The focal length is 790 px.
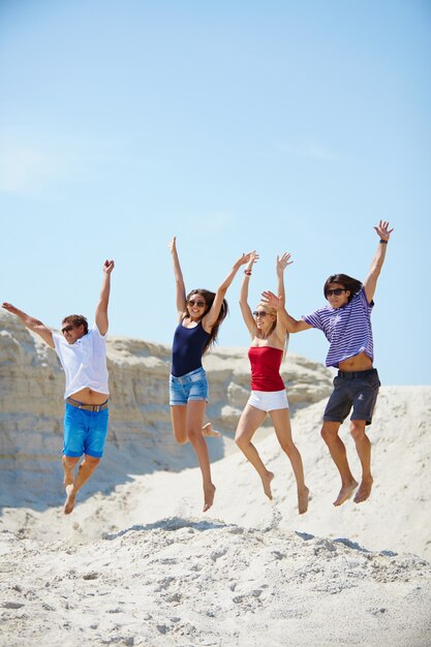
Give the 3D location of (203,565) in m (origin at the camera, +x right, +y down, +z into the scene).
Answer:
(-0.10, 1.91, 6.20)

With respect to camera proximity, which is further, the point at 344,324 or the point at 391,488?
the point at 391,488

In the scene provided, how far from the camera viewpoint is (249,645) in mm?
5062

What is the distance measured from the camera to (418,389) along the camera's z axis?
13031 millimetres

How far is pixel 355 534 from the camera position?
35.1 ft

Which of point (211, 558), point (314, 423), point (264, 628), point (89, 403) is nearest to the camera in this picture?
point (264, 628)

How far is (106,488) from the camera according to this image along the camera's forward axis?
539 inches

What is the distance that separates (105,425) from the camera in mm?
7918

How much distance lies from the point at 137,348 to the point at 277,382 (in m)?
10.3

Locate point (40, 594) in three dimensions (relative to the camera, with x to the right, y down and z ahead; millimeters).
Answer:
(-1257, 1953, 5660)

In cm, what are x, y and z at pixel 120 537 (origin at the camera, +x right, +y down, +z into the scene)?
(-87, 195, 716)

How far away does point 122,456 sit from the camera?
15.2m

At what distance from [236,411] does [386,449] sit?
6.20 m

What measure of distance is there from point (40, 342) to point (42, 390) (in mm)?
925

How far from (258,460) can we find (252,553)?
136 centimetres

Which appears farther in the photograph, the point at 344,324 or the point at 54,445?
the point at 54,445

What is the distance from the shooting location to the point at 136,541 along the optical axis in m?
6.98

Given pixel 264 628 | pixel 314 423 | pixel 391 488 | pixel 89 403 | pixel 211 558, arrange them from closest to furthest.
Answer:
pixel 264 628
pixel 211 558
pixel 89 403
pixel 391 488
pixel 314 423

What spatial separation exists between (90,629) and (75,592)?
2.58 ft

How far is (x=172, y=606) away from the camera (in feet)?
18.4

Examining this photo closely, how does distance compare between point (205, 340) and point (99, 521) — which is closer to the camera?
point (205, 340)

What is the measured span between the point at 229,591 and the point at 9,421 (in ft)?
27.0

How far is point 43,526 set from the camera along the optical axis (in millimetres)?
11641
